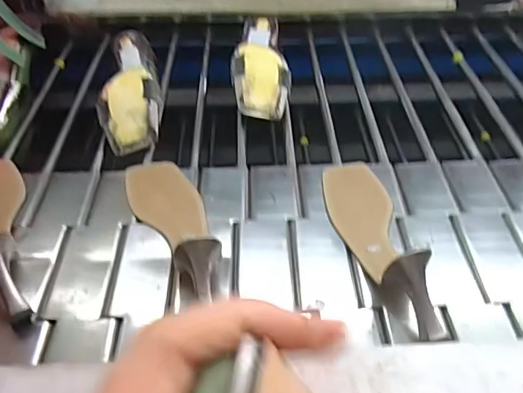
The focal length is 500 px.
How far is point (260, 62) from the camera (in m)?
0.737
